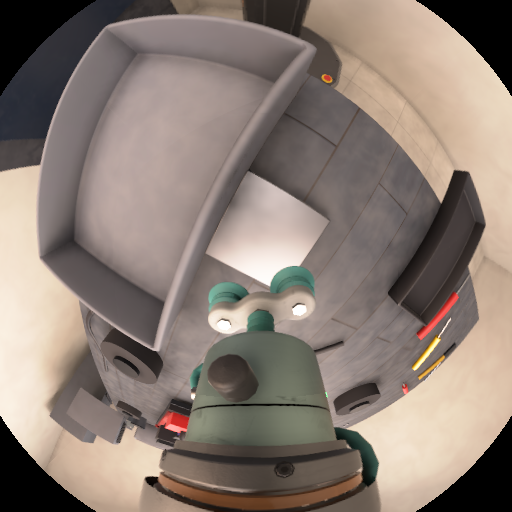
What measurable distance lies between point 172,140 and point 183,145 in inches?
0.73

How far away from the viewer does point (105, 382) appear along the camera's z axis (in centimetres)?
52.6

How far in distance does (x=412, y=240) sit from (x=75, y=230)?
24.42 inches

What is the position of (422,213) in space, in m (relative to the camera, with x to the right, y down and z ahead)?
(0.286, -0.073, 0.213)

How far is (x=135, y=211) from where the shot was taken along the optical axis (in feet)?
0.708

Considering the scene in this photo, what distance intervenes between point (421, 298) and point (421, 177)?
25.6 cm

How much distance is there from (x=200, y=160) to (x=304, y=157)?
127mm

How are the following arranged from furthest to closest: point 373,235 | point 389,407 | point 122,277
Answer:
point 389,407, point 122,277, point 373,235

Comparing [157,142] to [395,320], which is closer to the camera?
[157,142]

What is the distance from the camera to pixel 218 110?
0.548ft

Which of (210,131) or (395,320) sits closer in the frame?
(210,131)

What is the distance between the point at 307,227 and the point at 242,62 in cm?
22.5

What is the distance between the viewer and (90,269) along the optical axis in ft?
0.715

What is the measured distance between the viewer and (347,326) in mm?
302

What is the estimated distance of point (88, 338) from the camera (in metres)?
0.370

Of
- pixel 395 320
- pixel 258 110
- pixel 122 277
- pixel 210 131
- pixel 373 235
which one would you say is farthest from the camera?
pixel 395 320

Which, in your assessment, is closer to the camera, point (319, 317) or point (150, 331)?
point (150, 331)

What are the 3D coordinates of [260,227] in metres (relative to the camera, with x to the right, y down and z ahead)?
(0.005, -0.035, 0.218)

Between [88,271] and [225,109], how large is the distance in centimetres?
32.0

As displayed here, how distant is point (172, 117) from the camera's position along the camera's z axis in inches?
6.60

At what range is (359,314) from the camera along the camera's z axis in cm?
29.0

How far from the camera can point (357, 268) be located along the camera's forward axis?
0.254 m

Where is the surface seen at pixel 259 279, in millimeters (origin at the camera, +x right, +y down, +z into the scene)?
(5, 32, 246)
